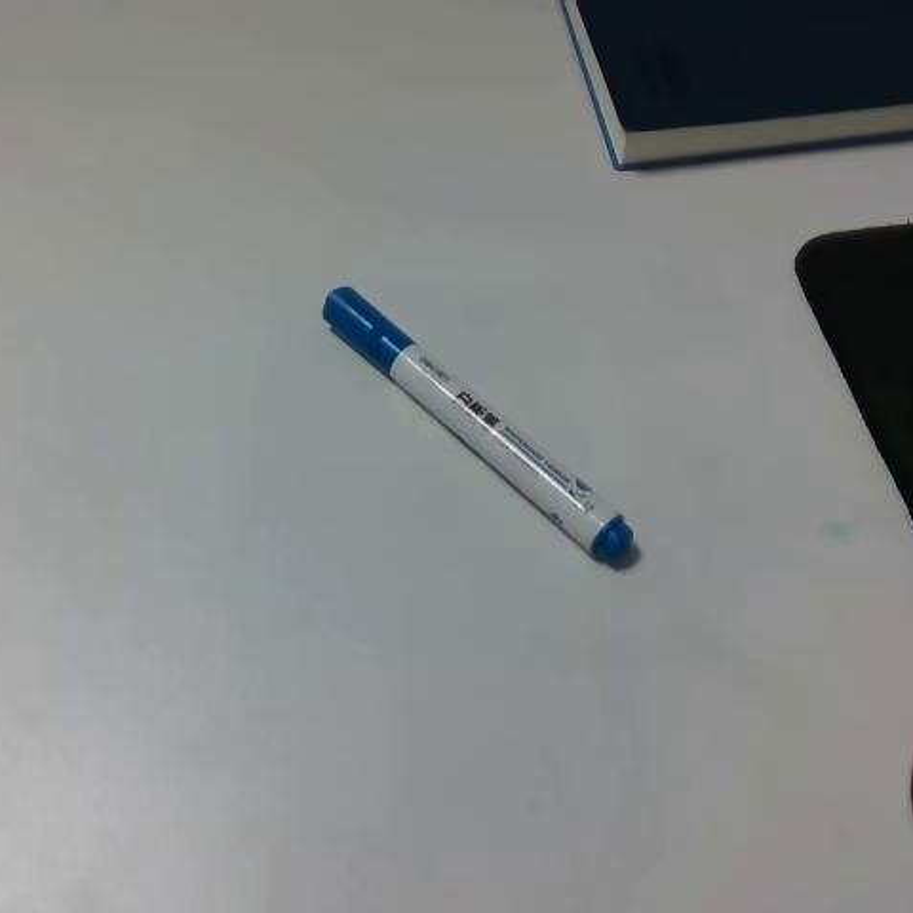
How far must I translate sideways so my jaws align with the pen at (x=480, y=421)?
2.7 centimeters right
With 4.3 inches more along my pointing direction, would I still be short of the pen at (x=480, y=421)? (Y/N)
Y
